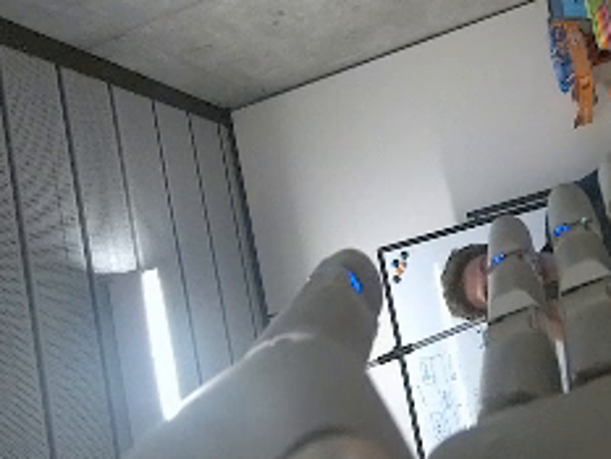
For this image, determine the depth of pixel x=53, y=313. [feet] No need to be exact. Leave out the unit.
6

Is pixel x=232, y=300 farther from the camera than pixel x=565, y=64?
Yes.

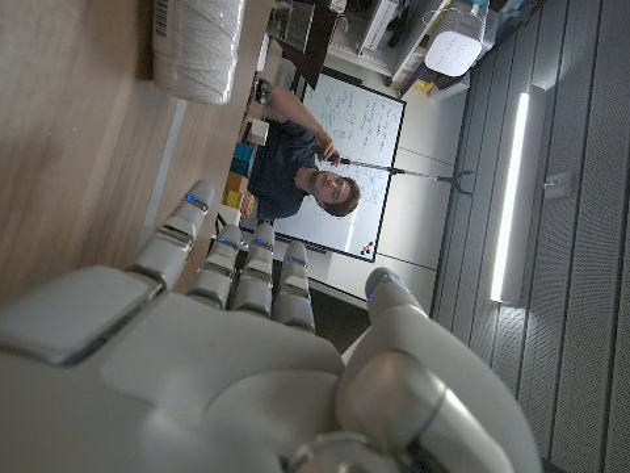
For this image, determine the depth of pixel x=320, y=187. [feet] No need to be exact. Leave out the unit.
5

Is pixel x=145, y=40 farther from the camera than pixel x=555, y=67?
No.

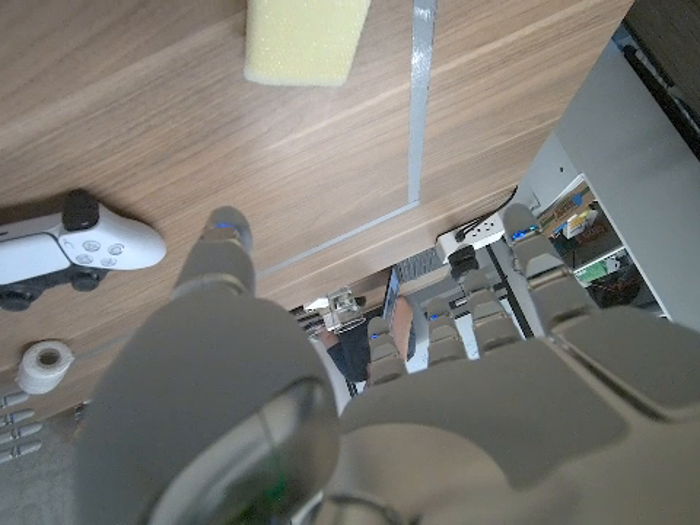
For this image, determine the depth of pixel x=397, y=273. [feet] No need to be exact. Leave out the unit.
3

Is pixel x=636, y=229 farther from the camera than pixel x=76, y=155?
Yes.

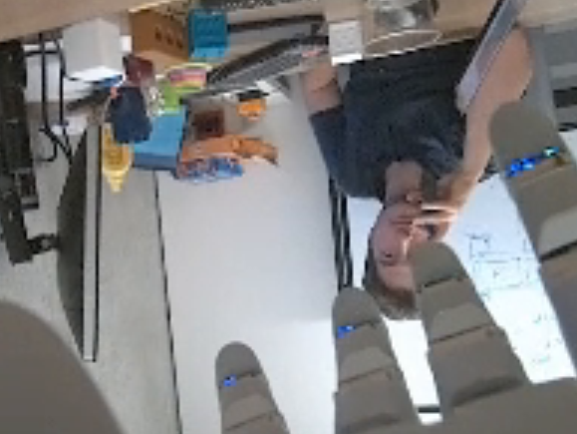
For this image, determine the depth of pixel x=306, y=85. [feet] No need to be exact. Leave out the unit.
6

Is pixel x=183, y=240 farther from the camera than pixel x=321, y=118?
Yes.

